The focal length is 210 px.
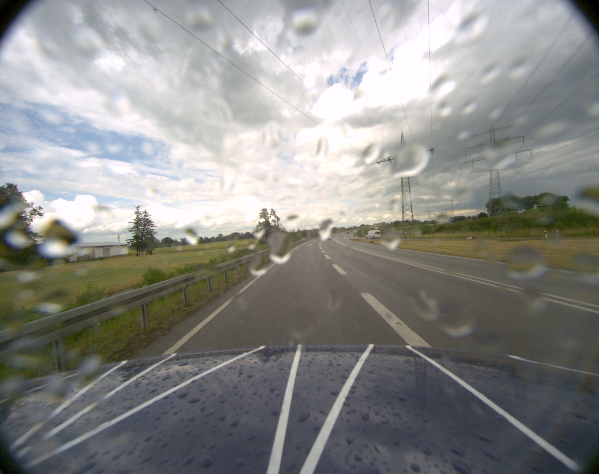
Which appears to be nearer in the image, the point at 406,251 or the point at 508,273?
the point at 508,273

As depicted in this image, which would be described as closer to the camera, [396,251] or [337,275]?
[337,275]

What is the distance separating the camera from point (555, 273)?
8.08 metres

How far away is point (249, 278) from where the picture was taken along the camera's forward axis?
9.06 meters

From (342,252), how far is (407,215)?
55.2 meters

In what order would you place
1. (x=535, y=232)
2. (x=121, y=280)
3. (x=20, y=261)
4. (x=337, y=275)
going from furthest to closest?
(x=20, y=261)
(x=535, y=232)
(x=121, y=280)
(x=337, y=275)

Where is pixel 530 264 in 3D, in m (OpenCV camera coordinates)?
(11.63, 1.26, 10.65)

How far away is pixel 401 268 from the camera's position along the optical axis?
10.1 metres

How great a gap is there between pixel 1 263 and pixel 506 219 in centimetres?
12219

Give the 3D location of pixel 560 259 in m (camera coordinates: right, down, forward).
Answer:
(14.12, 1.10, 11.42)

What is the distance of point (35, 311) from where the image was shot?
14.0 m

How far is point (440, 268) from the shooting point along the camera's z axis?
9.85 m

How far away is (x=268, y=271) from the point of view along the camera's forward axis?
416 inches

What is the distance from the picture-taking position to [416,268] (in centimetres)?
1022

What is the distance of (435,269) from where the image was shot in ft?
31.7

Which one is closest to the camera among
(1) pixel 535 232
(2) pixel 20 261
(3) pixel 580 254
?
(3) pixel 580 254

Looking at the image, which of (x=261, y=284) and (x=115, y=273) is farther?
(x=115, y=273)

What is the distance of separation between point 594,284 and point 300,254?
16.3m

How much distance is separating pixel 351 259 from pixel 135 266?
42080 millimetres

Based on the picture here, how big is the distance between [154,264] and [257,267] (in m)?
36.7

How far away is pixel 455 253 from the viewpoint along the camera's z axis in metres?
17.3

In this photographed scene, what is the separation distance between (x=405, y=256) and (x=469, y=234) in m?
39.9

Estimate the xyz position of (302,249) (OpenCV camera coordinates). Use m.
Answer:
(0.23, 1.29, 25.94)
